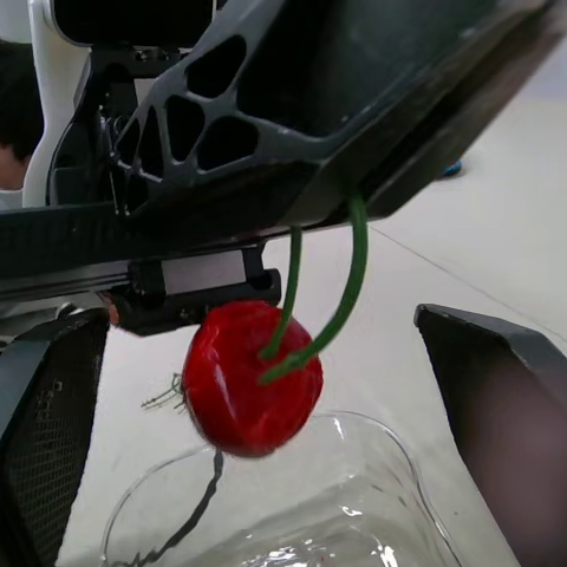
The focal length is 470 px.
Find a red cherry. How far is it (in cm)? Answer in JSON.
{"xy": [247, 418], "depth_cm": 8.1}
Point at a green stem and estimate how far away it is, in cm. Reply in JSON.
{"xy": [271, 351], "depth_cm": 8.5}
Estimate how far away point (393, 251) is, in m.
0.478
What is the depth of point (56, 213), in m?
0.090
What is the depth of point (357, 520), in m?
0.268
